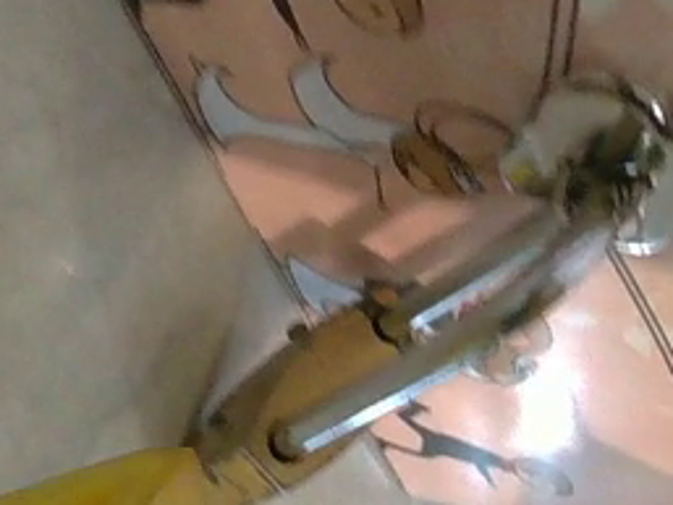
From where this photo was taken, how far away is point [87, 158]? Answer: 12 cm
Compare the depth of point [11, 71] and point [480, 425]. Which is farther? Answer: Point [480, 425]
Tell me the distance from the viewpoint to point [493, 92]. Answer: 10 cm
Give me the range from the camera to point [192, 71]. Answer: 12 cm
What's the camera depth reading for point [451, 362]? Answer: 11 cm
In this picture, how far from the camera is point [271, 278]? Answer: 15 cm
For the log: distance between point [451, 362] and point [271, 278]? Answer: 5 cm
